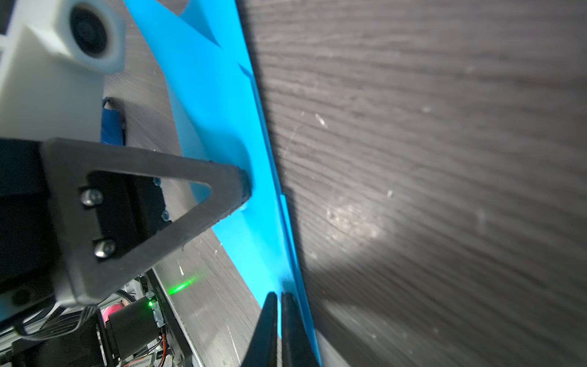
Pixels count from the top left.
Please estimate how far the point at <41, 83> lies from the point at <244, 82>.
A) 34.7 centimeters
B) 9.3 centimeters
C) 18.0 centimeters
B
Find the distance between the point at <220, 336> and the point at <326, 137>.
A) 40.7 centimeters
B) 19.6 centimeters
B
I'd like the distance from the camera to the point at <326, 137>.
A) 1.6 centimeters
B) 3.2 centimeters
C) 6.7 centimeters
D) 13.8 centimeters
C
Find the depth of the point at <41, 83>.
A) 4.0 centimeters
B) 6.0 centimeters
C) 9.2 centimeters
C
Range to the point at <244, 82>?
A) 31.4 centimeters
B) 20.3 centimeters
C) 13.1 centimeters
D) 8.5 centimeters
D
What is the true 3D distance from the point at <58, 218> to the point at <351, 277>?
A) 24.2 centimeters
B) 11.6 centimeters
B
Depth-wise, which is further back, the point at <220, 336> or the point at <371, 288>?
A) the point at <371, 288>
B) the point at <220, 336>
B
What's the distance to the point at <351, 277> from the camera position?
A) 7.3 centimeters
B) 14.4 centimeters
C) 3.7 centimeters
A
